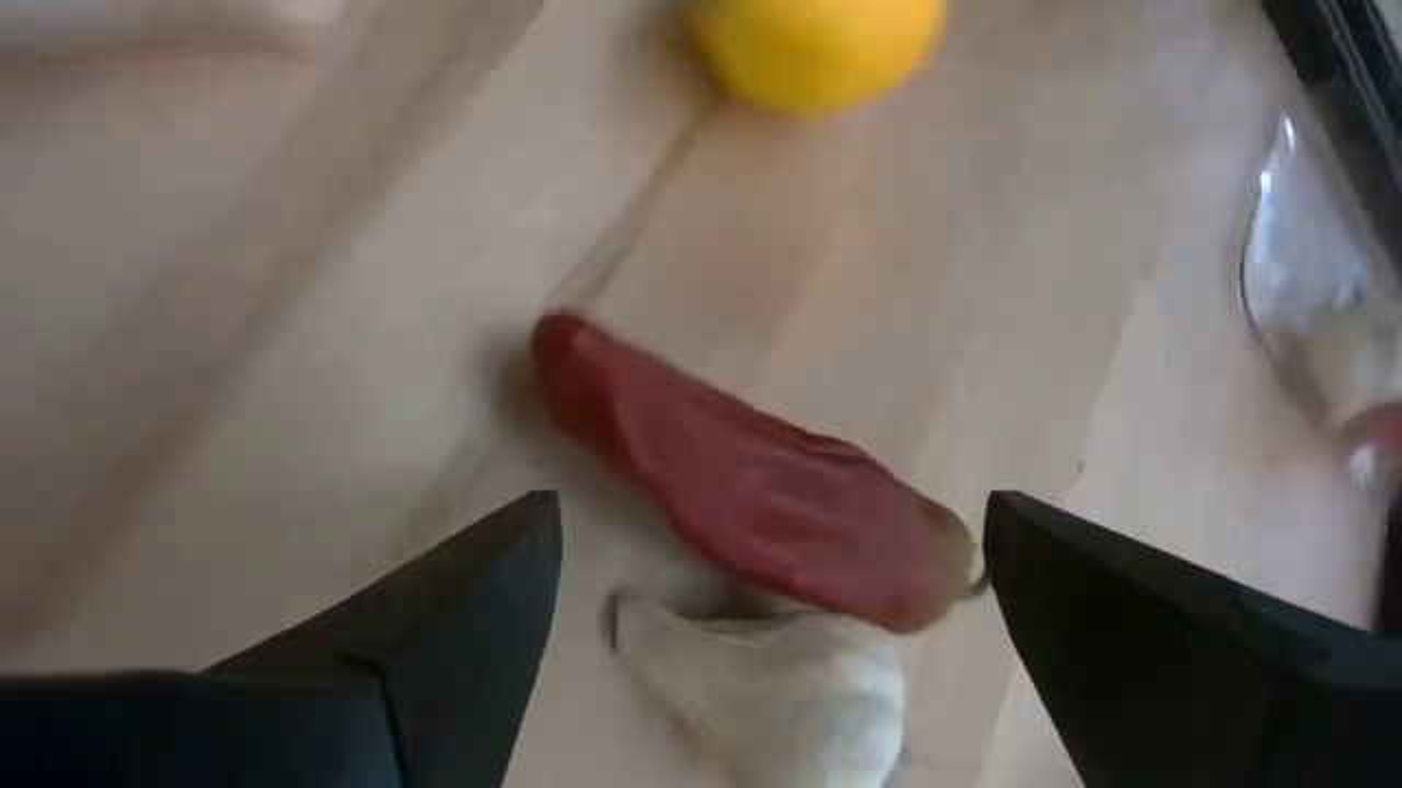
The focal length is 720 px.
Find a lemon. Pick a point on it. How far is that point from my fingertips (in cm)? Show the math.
Where the fingertips would meet: pixel (777, 517), depth ≈ 10.9 cm
Lemon: pixel (816, 33), depth ≈ 15.2 cm
Ahead = object depth − fingertip depth = 15.2 − 10.9 = 4.3 cm
Right of the fingertips ≈ 1.3 cm
Down from the fingertips ≈ -9.6 cm
Total distance = √(ahead² + right² + down²) = √(4.3² + 1.3² + (-9.6)²) = 10.6 cm
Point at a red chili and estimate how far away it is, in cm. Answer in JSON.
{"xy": [745, 493], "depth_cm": 14.6}
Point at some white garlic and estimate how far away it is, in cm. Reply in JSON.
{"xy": [765, 679], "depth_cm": 14.7}
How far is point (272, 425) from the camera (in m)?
0.128
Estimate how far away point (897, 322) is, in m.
0.215
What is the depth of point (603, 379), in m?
0.129
